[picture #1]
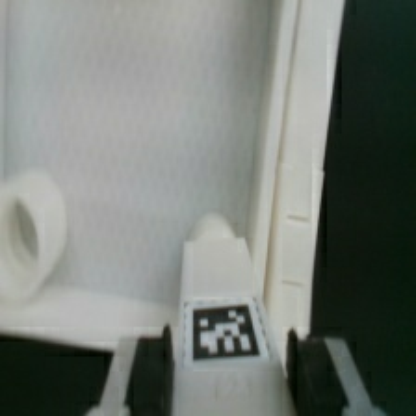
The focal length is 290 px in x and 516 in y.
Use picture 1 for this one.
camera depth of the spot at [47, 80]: 0.159 metres
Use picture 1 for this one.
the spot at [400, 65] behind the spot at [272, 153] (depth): 0.025 metres
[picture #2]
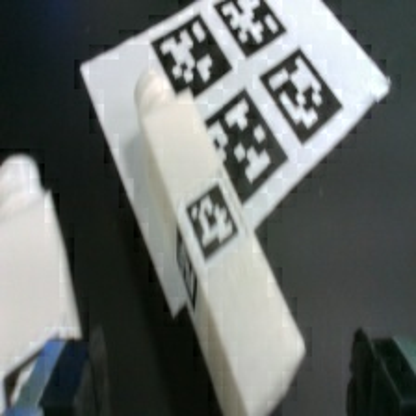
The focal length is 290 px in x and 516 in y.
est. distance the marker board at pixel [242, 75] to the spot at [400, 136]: 0.122 metres
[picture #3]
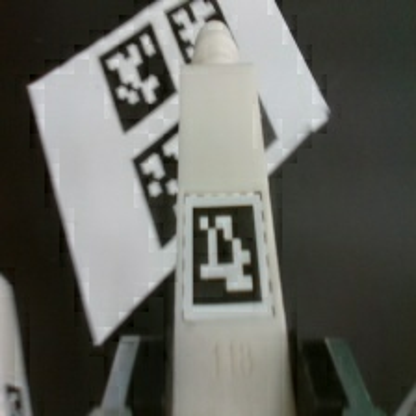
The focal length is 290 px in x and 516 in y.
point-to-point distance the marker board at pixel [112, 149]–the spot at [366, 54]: 0.238 metres
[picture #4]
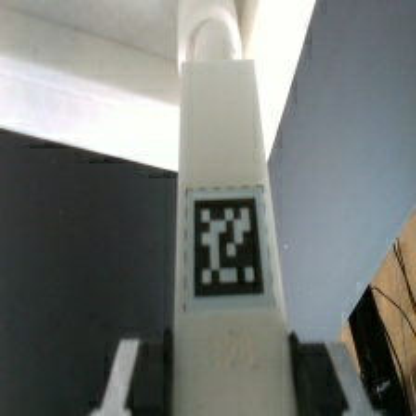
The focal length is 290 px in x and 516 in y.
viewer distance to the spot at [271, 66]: 0.156 metres
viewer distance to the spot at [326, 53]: 0.188 metres
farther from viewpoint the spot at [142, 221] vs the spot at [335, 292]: the spot at [335, 292]
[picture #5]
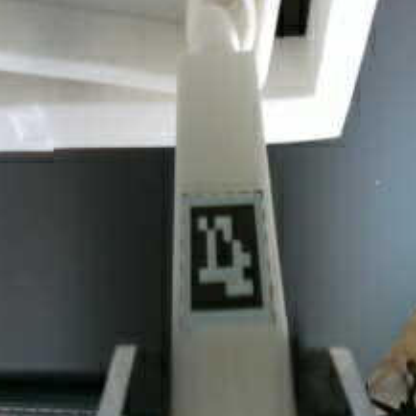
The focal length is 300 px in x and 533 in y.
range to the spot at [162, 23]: 0.171 metres
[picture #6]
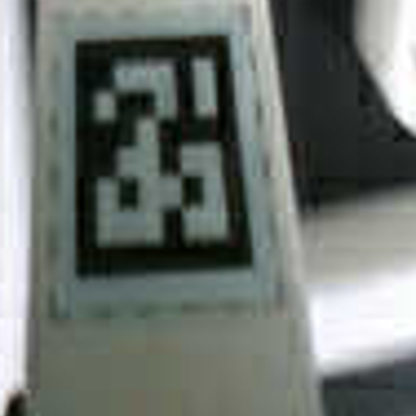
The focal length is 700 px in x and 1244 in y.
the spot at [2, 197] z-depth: 0.226 metres
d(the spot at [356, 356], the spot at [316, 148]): 0.045 metres
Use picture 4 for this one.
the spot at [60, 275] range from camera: 0.260 metres
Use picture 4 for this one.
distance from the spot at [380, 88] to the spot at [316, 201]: 0.067 metres
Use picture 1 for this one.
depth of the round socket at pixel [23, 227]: 0.167 metres
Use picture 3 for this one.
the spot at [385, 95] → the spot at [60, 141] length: 0.279 metres
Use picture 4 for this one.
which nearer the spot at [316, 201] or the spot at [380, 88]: the spot at [380, 88]
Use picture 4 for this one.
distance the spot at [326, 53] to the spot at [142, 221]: 0.153 metres
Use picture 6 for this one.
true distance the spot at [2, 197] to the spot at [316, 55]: 0.118 metres
